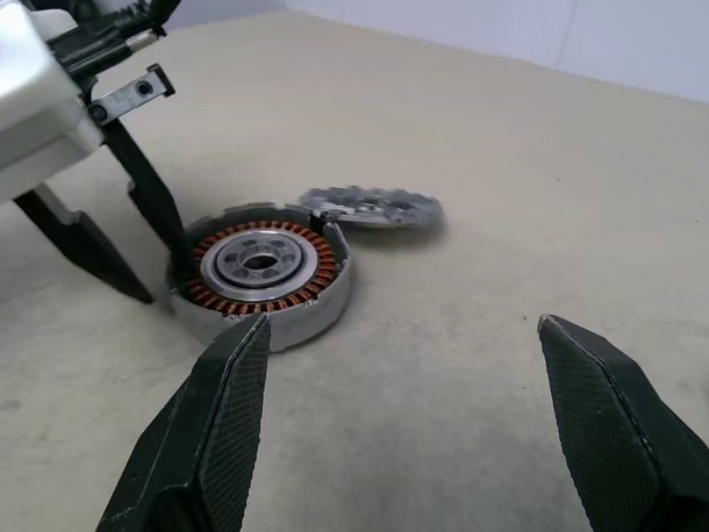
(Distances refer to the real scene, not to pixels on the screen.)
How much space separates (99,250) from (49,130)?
0.253 ft

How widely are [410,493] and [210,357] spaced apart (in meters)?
0.109

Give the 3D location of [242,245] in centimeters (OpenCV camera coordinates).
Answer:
(-5.5, -1.0, 22.5)

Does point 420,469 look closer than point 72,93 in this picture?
No

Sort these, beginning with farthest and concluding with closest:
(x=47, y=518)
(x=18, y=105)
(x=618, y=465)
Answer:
1. (x=47, y=518)
2. (x=18, y=105)
3. (x=618, y=465)

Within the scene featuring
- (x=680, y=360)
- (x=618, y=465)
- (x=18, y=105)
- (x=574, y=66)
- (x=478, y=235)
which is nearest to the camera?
(x=618, y=465)

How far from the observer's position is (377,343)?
208 millimetres

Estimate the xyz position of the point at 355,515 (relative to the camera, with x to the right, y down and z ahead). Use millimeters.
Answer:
(0, 83, 152)

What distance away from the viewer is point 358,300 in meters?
0.230

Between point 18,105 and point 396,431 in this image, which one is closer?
point 18,105

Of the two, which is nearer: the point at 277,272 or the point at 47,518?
the point at 47,518

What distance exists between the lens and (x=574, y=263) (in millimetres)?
257

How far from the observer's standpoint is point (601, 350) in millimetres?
84

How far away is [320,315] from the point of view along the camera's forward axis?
201mm

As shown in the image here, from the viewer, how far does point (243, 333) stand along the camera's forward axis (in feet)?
0.302

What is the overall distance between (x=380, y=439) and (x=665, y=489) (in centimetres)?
12.3

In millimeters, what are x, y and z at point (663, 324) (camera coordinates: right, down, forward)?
(149, 28, 220)

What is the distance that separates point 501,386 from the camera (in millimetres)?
191

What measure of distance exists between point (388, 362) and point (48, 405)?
0.458 feet

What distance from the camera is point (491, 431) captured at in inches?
6.92

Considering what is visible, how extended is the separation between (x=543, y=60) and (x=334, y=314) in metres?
0.537

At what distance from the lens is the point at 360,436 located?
17.5 centimetres
